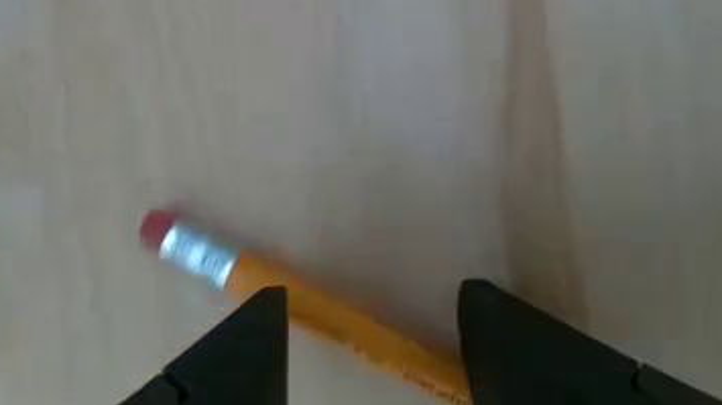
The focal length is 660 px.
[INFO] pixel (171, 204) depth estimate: 9 centimeters
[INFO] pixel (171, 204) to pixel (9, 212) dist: 3 centimeters
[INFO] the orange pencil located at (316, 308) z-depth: 9 centimeters
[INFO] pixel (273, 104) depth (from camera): 8 centimeters
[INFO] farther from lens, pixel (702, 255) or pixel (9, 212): Pixel (9, 212)
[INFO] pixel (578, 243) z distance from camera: 8 centimeters
